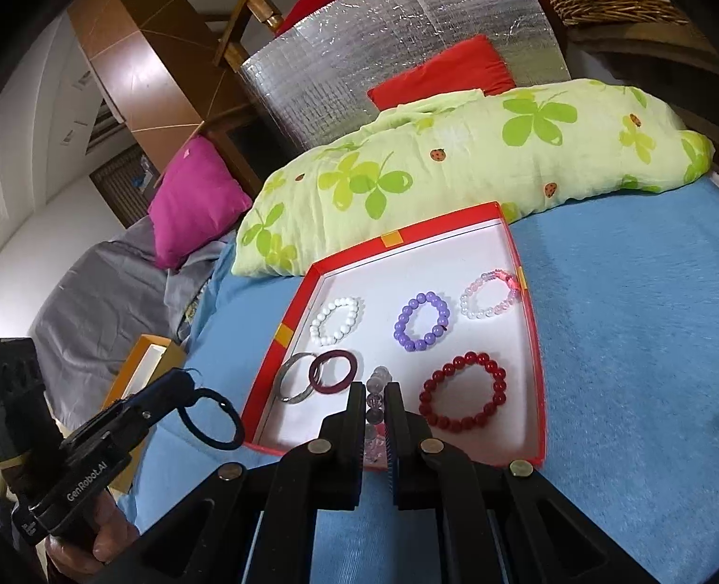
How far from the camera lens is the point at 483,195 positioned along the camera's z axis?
298 mm

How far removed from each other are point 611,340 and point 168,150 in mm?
1290

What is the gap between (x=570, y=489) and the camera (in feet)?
0.335

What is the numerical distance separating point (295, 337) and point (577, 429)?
310 millimetres

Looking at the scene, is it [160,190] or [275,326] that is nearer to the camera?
[275,326]

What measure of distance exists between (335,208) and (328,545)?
395mm

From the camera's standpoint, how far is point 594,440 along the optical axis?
4.44 inches

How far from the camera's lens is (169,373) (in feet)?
0.489

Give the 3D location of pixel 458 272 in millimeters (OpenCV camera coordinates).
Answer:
(98, -20, 276)

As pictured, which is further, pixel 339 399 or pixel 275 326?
pixel 275 326

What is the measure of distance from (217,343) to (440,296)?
1.383 ft

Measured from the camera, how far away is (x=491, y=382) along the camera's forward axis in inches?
7.12

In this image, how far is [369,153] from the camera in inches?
15.04

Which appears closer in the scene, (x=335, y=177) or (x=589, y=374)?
(x=589, y=374)

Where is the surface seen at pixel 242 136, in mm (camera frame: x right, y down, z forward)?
(-419, -565, 872)

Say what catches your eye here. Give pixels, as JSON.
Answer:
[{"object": "dark red bracelet", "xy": [464, 391]}]

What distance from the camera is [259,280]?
1.926 feet

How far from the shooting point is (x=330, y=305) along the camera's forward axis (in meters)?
0.351
